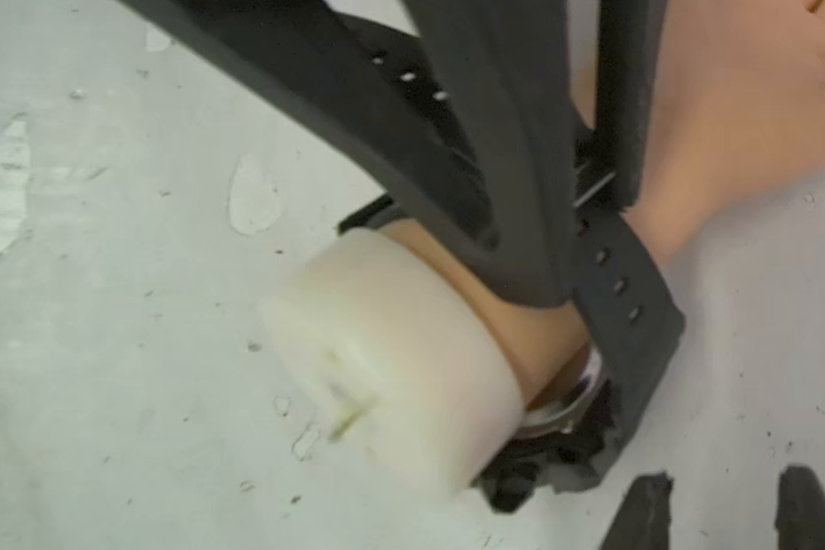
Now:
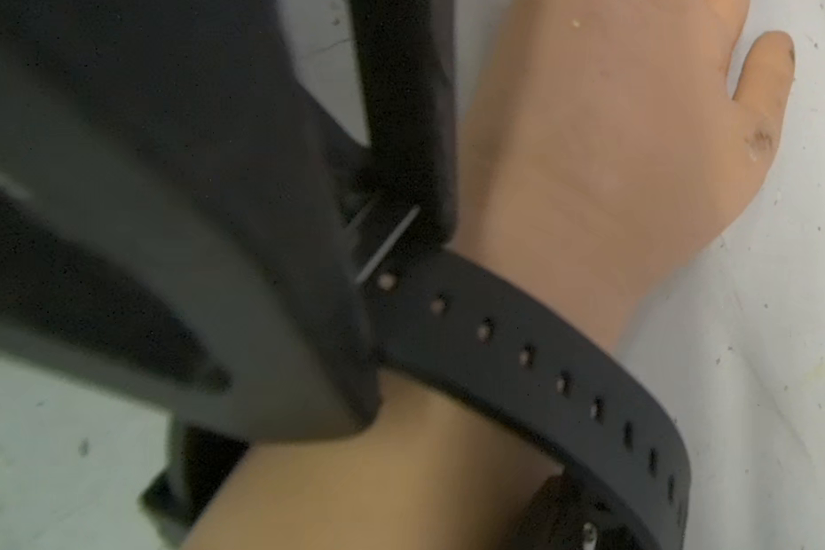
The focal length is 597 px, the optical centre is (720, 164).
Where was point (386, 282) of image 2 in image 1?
moved
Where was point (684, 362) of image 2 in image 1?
out of view
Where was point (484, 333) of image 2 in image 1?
moved
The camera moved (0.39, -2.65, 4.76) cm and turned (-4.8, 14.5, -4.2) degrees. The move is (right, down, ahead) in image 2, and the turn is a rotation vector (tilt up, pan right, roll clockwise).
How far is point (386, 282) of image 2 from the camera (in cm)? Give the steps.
In image 1: it moved, so can't triangulate
Estimated depth ≈ 7.4 cm
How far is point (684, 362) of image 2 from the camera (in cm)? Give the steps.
In image 1: out of view, so can't triangulate
Estimated depth ≈ 18.8 cm
